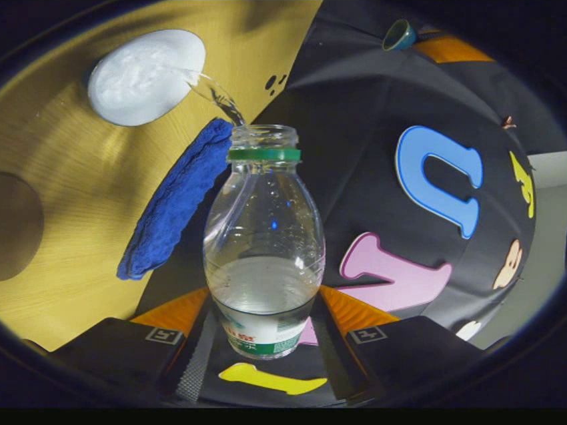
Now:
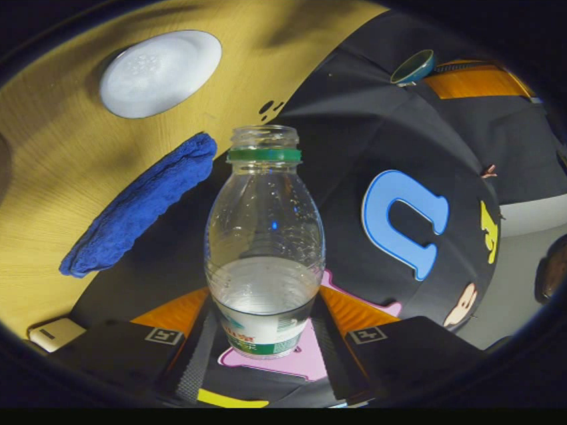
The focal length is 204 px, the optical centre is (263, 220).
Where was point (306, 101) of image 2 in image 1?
[308, 71]
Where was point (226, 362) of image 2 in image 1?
hidden
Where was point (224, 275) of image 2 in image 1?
moved
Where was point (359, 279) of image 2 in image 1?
[407, 241]
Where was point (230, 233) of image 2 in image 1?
moved
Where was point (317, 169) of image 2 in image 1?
[340, 133]
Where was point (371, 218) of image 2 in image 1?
[408, 176]
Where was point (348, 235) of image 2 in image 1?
[389, 196]
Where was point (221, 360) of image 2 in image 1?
hidden
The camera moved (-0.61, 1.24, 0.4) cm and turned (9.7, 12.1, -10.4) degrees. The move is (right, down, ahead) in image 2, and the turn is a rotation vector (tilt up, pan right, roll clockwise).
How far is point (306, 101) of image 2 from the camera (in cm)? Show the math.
Match in image 1: (308, 71)
Lens distortion: too large to triangulate
Depth ≈ 47.6 cm
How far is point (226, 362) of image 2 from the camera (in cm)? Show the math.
Match in image 1: hidden, so can't triangulate
Depth ≈ 30.4 cm
